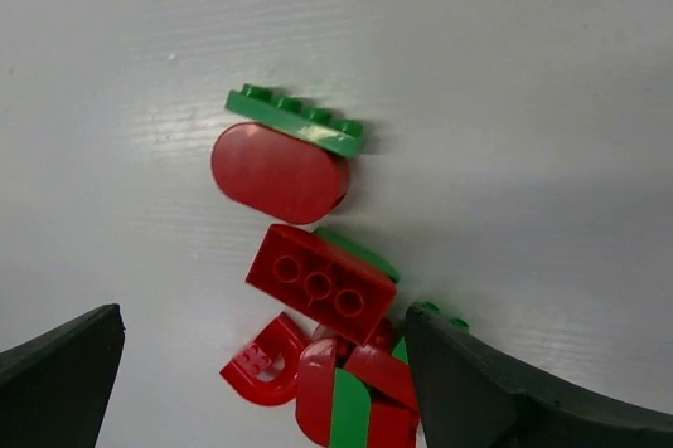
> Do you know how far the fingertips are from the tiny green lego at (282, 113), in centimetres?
Distance is 11.0 cm.
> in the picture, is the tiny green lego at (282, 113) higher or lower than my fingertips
In the picture, the tiny green lego at (282, 113) appears higher than the fingertips.
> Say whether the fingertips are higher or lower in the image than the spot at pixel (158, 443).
In the image, the fingertips appear higher than the spot at pixel (158, 443).
